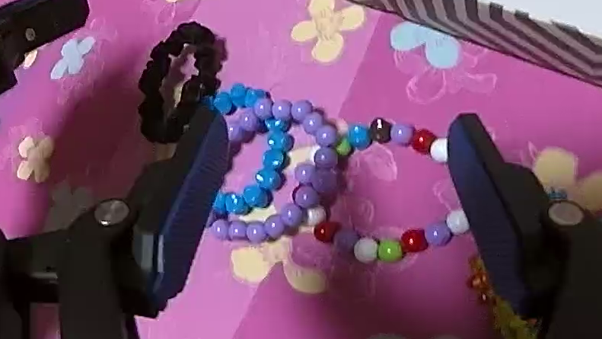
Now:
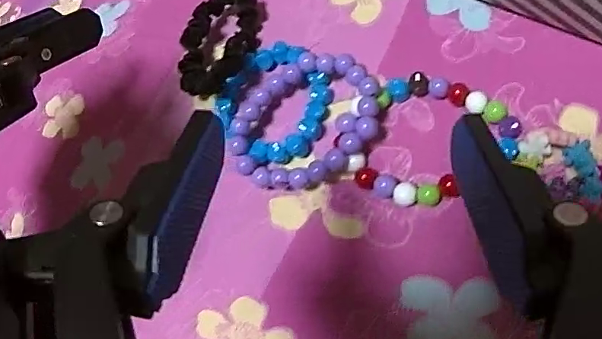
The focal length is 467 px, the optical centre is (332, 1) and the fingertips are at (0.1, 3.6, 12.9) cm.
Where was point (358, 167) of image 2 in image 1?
[318, 221]
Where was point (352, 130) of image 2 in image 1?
[309, 183]
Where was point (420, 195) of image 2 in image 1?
[382, 251]
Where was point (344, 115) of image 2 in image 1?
[303, 165]
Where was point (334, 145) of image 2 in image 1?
[292, 199]
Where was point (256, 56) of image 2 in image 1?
[215, 99]
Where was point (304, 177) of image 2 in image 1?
[261, 232]
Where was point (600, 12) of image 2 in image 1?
[578, 50]
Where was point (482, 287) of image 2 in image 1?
out of view
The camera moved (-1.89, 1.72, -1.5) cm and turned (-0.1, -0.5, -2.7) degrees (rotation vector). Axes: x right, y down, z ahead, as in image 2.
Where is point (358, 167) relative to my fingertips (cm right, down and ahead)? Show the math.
Same point in image 1: (318, 221)
Lens distortion: too large to triangulate
Estimated depth: about 18.4 cm
Right of the camera: about 1.1 cm
Down from the camera: about 6.9 cm
Offset = (right, down, depth) - fingertips = (1.1, 6.9, 18.4) - (0.1, 3.6, 12.9) = (1.0, 3.3, 5.5) cm
Between the fingers? no
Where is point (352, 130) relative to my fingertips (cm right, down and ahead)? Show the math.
Same point in image 1: (309, 183)
Lens distortion: too large to triangulate
Estimated depth: about 18.8 cm
Right of the camera: about 0.8 cm
Down from the camera: about 5.4 cm
Offset = (right, down, depth) - fingertips = (0.8, 5.4, 18.8) - (0.1, 3.6, 12.9) = (0.7, 1.8, 5.9) cm
Between the fingers? no
